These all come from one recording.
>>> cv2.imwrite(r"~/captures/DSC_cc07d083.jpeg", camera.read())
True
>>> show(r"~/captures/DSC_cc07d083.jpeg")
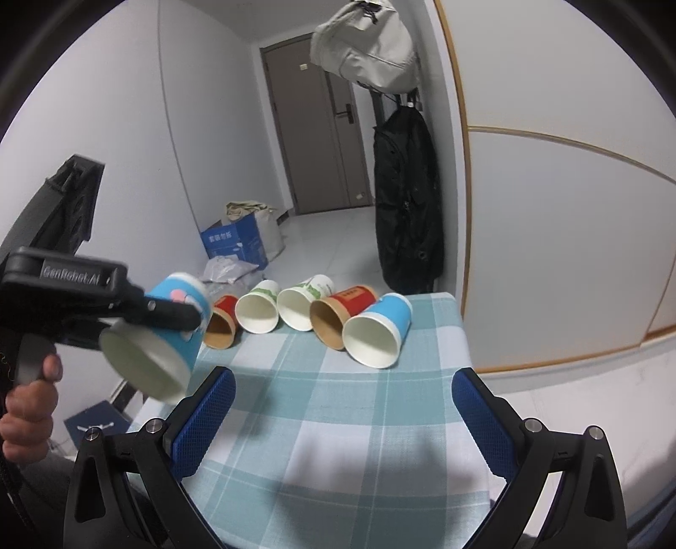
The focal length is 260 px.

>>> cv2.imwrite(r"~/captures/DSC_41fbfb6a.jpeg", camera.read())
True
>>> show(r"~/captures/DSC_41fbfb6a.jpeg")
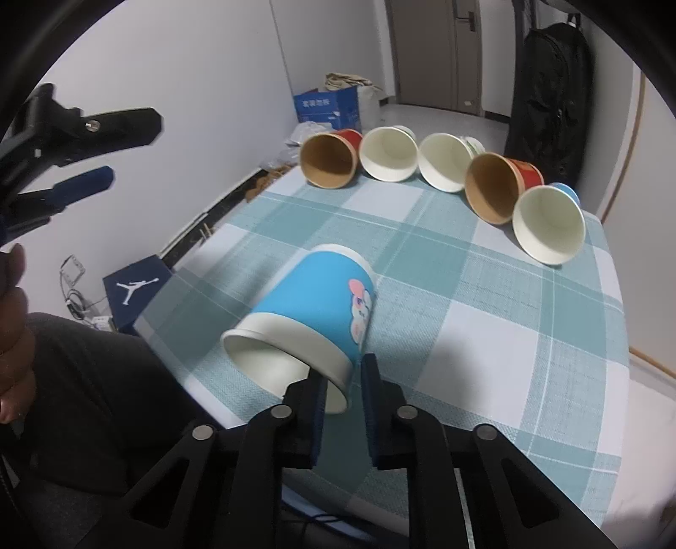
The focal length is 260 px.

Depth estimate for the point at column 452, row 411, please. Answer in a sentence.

I'd say 132 mm.

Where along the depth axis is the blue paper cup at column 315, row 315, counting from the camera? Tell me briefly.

Depth: 113 mm.

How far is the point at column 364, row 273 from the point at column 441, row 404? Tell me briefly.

~90 mm

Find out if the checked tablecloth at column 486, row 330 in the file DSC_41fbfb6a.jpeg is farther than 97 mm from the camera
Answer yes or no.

yes

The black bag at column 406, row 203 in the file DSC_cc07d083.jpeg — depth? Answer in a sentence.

The camera is 520 mm from the black bag at column 406, row 203 in the file DSC_cc07d083.jpeg.

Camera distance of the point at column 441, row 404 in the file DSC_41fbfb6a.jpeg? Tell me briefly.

Around 136 mm.

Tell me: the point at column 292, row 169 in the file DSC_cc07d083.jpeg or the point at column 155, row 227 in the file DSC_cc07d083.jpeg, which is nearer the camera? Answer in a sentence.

The point at column 155, row 227 in the file DSC_cc07d083.jpeg is closer.

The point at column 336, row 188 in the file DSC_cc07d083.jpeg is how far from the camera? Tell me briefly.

2527 mm.

